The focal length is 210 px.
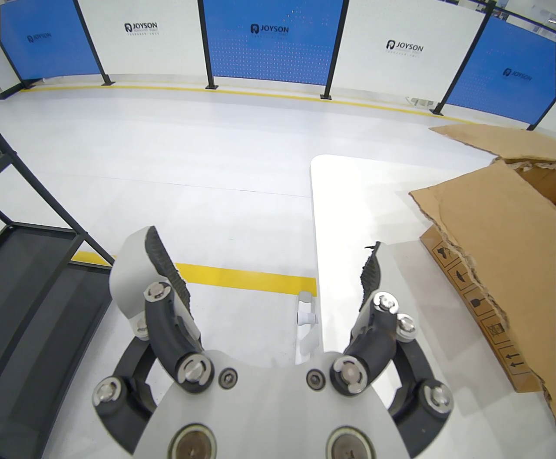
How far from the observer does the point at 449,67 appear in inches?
80.84

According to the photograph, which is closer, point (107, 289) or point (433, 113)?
point (107, 289)

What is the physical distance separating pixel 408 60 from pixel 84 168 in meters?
3.197

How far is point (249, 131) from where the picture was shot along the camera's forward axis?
6.047 feet

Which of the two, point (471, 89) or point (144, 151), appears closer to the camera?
point (144, 151)

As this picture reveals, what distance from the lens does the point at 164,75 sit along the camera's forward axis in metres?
2.367

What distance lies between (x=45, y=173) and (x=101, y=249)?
1224mm

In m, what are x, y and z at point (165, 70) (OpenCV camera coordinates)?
(-1.230, -1.924, 2.330)

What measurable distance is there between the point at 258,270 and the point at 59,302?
899 millimetres

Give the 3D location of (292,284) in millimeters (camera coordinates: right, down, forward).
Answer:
(113, 244, 1020)

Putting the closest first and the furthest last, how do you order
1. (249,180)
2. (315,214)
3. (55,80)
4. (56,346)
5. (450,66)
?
(315,214) → (56,346) → (249,180) → (450,66) → (55,80)

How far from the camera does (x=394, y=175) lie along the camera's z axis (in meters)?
0.450

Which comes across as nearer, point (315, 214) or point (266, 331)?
point (315, 214)

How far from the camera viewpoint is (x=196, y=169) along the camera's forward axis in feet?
4.862

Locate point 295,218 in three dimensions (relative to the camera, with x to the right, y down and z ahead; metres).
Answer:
(0.156, -0.091, 1.263)

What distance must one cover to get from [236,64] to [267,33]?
0.445 meters

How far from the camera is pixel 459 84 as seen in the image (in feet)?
7.064

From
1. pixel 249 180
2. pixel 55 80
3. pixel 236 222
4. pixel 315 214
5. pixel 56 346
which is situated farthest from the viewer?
pixel 55 80

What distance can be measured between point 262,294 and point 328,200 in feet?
2.300

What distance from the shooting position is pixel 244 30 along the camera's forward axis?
2.020m

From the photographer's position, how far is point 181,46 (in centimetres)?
214.7

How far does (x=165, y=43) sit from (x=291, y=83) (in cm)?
145.2

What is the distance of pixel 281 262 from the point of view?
3.566 feet
